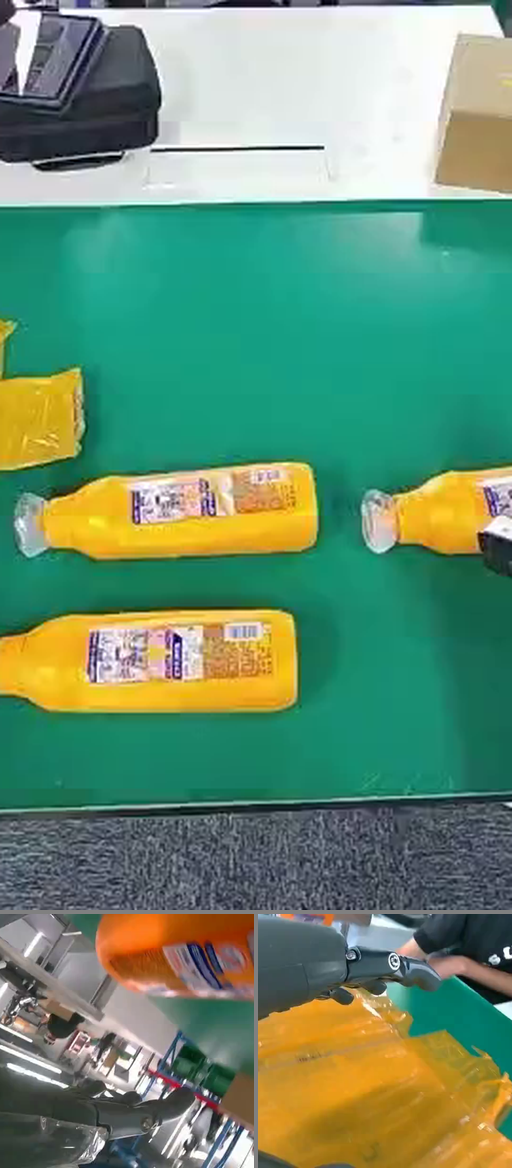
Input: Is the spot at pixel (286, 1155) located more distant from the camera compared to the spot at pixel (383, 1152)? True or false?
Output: False.
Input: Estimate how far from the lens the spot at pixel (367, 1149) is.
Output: From the lens, the spot at pixel (367, 1149) is about 20.6 cm away.
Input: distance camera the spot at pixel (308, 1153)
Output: The distance from the camera to the spot at pixel (308, 1153) comes out to 18.5 cm.
